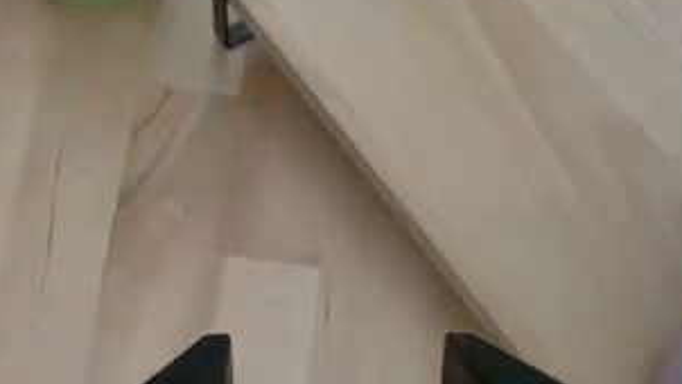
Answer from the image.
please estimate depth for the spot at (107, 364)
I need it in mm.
290 millimetres.
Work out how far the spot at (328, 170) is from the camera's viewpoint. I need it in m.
0.338 metres.
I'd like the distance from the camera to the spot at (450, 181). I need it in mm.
296 millimetres.
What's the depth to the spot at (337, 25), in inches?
12.5 inches.
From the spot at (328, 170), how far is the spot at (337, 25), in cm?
6.4 centimetres.
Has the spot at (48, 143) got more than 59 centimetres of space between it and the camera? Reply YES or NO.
NO.
